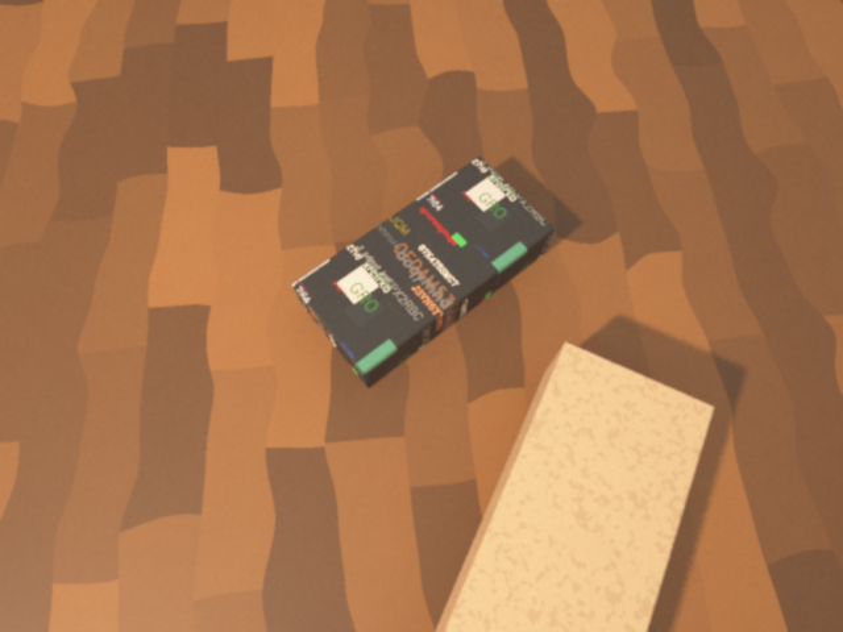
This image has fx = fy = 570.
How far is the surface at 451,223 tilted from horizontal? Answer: 0°
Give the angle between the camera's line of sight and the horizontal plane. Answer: 68°
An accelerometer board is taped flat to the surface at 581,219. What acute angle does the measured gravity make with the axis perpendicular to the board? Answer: 0°
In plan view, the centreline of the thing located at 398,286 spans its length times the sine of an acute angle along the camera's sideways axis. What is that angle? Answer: 52°
